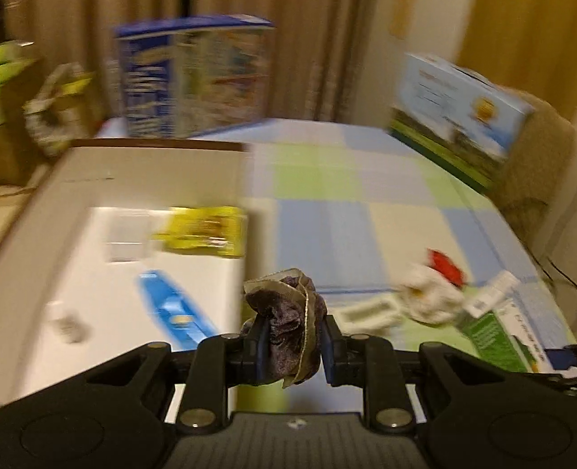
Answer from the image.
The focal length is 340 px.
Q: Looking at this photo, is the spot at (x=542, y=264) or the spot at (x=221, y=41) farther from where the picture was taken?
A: The spot at (x=542, y=264).
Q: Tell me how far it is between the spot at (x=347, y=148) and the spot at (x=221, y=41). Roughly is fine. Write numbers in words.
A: Thirty-two centimetres.
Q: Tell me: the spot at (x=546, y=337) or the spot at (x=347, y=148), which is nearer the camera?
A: The spot at (x=546, y=337).
